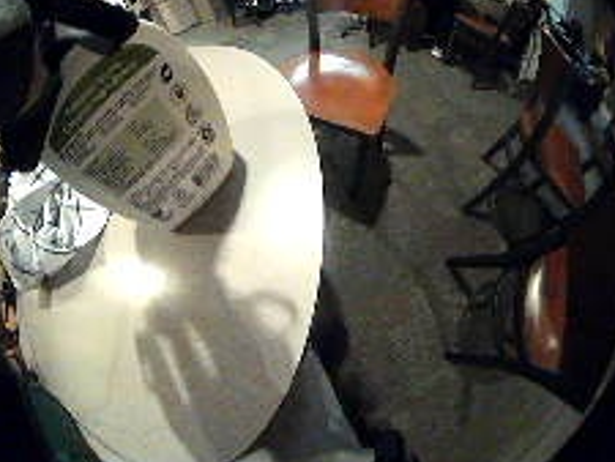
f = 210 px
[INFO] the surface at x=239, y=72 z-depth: 20.7 cm
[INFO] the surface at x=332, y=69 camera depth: 60.6 cm
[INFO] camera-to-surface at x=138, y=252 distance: 14.4 cm
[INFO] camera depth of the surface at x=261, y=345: 12.6 cm
